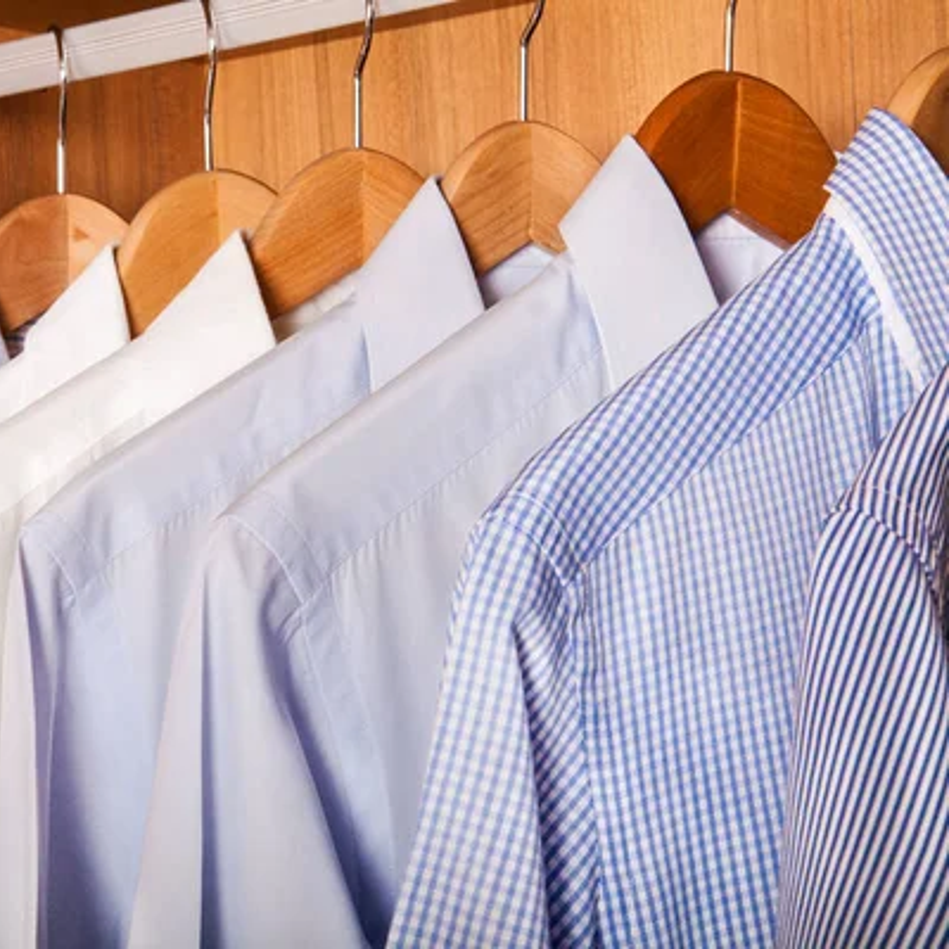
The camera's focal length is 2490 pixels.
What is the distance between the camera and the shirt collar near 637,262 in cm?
It's roughly 85.2 cm from the lens.

